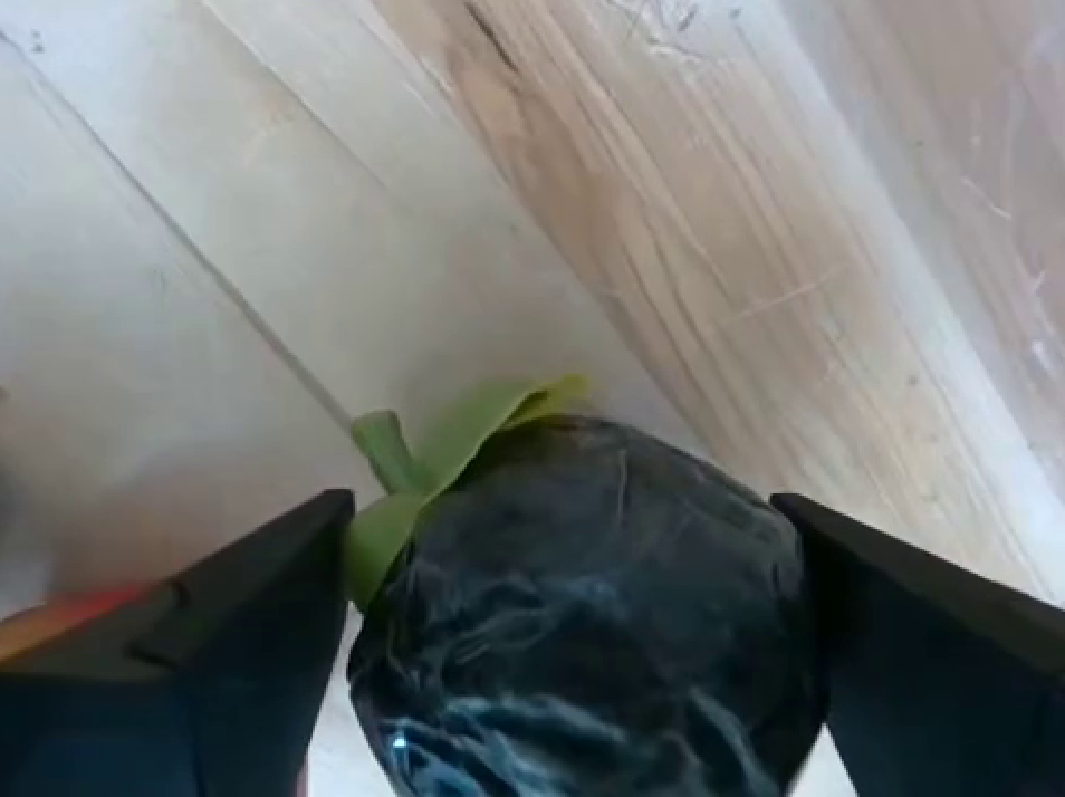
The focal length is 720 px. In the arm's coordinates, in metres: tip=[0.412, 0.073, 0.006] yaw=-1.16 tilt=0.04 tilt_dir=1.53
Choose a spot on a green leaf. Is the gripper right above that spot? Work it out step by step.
Green leaf: pixel (382, 527)
Where the gripper would land: (567, 518)
Gap right in the picture ≈ -0.025 m
Gap up in the picture ≈ 0.008 m
Picture right, in the arm's axes = (cos(yaw), sin(yaw)) = (cos(-1.16), sin(-1.16)) = (0.399, -0.917)
Picture up, in the arm's axes = (-sin(yaw), cos(yaw)) = (0.917, 0.399)
Move = gap right × picture right + gap up × picture up = -0.025 × (0.399, -0.917) + 0.008 × (0.917, 0.399) = (-0.003, 0.026) m
Target = tip + move = (0.412, 0.073) + (-0.003, 0.026) = (0.409, 0.099) m
Length of the move = √((-0.003)² + 0.026²) = 0.026 m
Lined up (within 0.02 m)? 0.026 ≥ 0.02, so no
